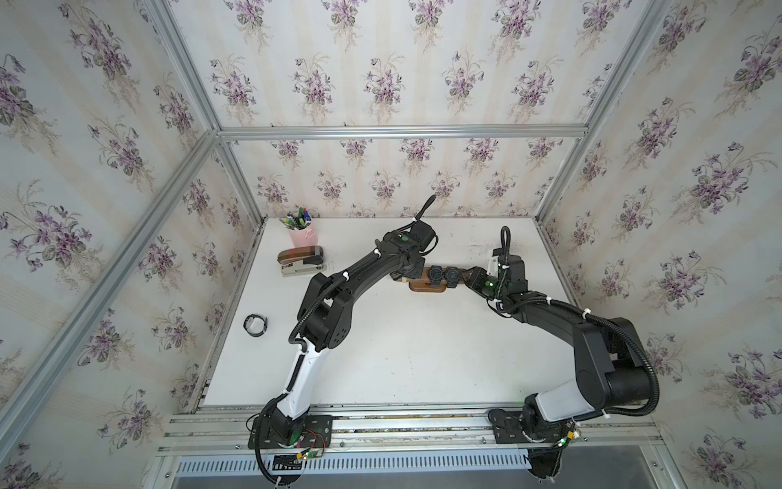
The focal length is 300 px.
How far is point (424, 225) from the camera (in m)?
0.762
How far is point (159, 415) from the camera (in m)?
0.724
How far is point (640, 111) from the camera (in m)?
0.780
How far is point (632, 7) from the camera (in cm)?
73.9
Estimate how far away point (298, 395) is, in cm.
61.1
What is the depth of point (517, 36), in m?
0.798
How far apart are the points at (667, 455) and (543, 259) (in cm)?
60.5
